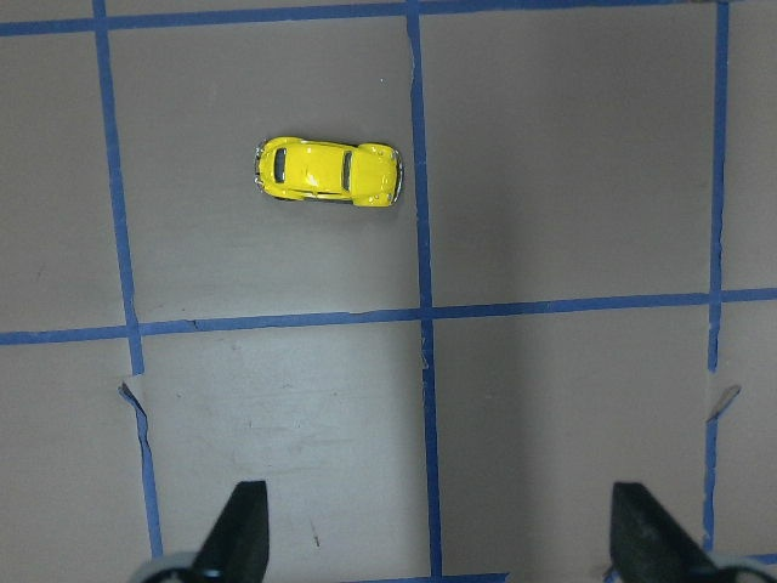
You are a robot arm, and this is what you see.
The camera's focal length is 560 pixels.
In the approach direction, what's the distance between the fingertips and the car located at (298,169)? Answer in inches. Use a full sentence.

In the pointing direction, the distance still to close between the jaws and the car located at (298,169) is 10.8 in.

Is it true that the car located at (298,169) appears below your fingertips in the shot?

No.

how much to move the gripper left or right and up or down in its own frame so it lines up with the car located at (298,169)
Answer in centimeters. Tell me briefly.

You'd move 8.3 cm to the left and 12.2 cm up.

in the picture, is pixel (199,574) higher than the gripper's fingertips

No.

